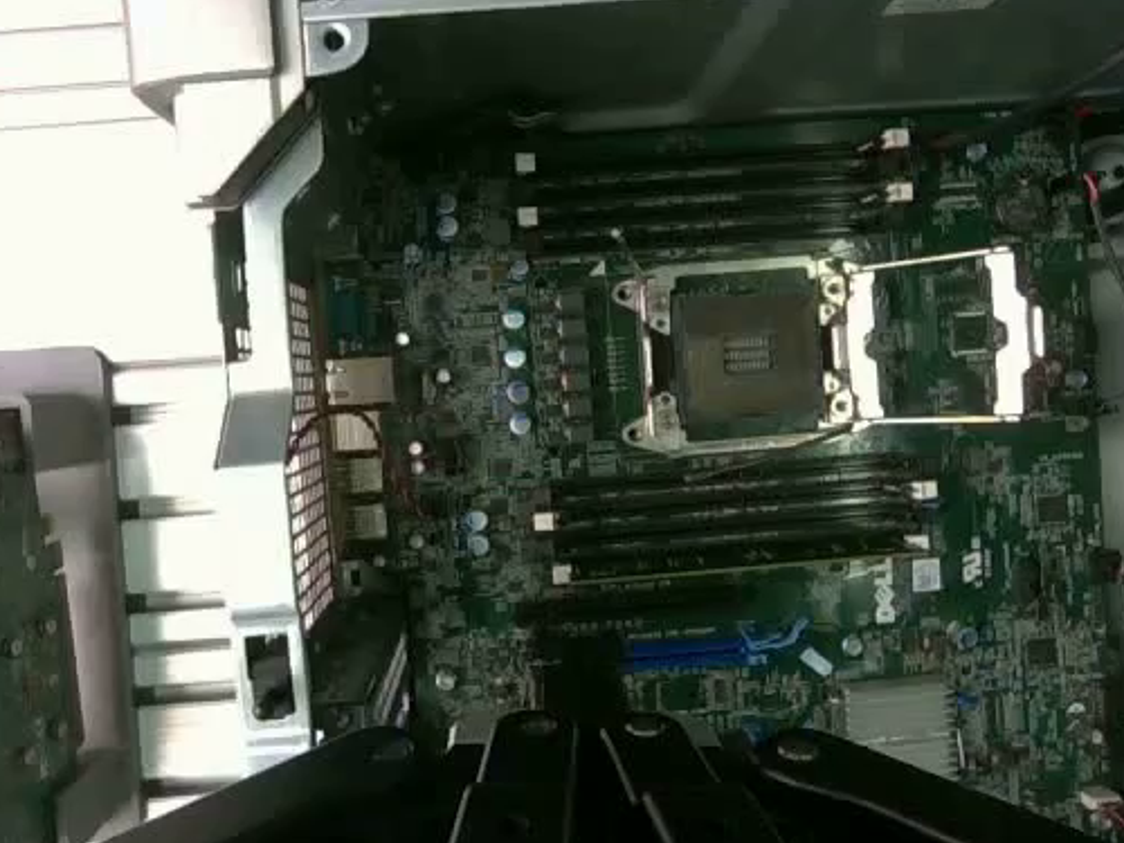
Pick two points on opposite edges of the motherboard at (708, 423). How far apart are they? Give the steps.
Physical size ≈ 24.0 cm
Edge pixels: (696, 128), (722, 730)
Size in pixels = sqrt((722 - 696)^2 + (730 - 128)^2) = 603 px
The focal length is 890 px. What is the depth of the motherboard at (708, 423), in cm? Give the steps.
Depth = focal length * physical size / size in pixels = 890 * 24.0 / 603 = 35.4 cm
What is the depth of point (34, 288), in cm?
36.5
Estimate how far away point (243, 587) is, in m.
0.202
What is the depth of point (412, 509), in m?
0.346
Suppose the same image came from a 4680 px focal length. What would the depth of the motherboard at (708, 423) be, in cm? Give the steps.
Depth = focal length * physical size / size in pixels = 4680 * 24.0 / 603 = 186.3 cm
